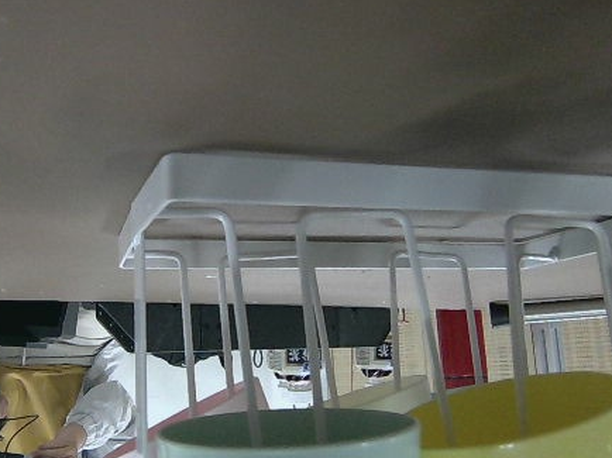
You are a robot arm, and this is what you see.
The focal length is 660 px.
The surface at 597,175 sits 23.8 cm from the camera.
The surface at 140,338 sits 24.1 cm from the camera.
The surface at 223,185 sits 18.5 cm from the camera.
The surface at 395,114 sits 16.7 cm from the camera.
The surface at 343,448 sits 15.7 cm from the camera.
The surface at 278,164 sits 19.2 cm from the camera.
